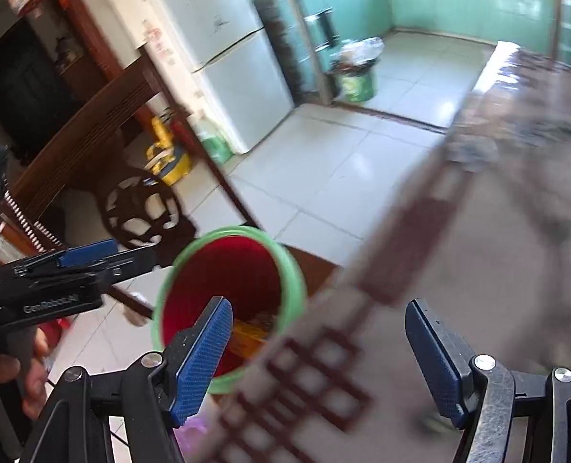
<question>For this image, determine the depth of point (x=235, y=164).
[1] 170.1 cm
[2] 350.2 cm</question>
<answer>1</answer>
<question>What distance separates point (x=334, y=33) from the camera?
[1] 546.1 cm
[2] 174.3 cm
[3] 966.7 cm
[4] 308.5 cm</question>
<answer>2</answer>
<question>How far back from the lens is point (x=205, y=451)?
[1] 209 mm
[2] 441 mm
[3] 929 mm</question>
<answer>1</answer>
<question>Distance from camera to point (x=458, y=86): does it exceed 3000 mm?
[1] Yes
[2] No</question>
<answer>2</answer>
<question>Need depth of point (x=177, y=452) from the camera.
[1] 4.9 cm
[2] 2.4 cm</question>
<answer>1</answer>
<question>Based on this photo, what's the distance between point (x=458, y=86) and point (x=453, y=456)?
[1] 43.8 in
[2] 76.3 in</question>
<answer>2</answer>
